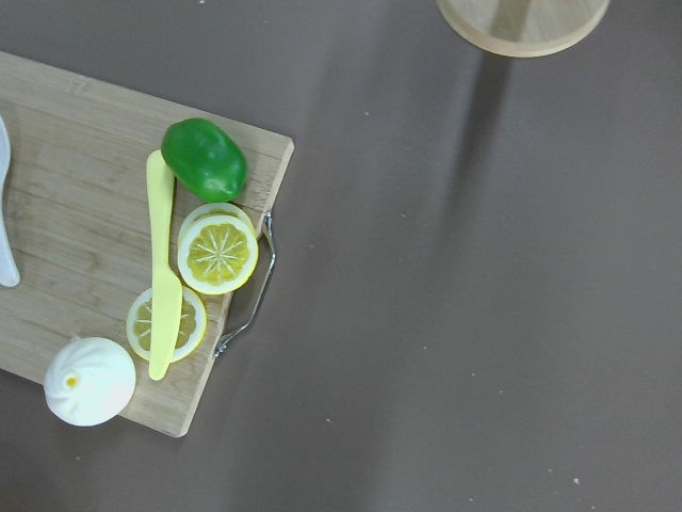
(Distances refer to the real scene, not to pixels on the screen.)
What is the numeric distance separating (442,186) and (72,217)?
0.291 metres

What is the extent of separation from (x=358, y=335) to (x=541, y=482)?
0.532ft

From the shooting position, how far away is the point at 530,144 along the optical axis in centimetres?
39.2

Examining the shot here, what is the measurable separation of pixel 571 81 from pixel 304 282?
272mm

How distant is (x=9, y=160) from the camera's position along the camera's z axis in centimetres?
38.5

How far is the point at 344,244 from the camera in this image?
383 mm

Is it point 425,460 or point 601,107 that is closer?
point 425,460

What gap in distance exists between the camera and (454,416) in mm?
354

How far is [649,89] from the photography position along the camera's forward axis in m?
0.397

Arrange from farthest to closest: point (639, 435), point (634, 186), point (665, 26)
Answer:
1. point (665, 26)
2. point (634, 186)
3. point (639, 435)

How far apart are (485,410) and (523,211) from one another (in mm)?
152

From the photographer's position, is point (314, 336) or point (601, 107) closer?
point (314, 336)

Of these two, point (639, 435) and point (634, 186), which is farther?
point (634, 186)

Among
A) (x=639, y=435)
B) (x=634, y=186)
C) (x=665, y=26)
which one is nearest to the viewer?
(x=639, y=435)

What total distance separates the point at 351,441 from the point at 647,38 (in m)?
0.402

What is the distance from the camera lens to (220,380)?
14.46 inches

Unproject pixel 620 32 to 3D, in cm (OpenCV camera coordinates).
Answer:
(23.2, -18.5, 40.9)

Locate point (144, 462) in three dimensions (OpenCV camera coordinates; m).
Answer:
(-0.144, 0.151, 0.357)

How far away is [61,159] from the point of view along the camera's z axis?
39.5 cm

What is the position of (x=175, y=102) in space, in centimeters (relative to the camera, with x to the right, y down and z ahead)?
(-13.6, -12.3, 40.1)

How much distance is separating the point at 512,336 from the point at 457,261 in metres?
0.067

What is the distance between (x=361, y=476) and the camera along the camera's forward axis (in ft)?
1.143

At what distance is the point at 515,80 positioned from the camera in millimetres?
404
